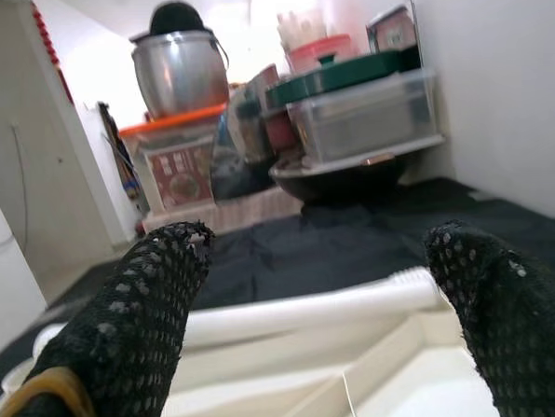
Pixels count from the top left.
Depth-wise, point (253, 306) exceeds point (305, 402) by 9.1 centimeters.
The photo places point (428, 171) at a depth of 83.9 centimeters.
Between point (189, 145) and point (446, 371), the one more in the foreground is point (446, 371).
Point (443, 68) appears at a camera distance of 70.1 centimeters.
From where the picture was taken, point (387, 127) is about 74.8 centimeters away.
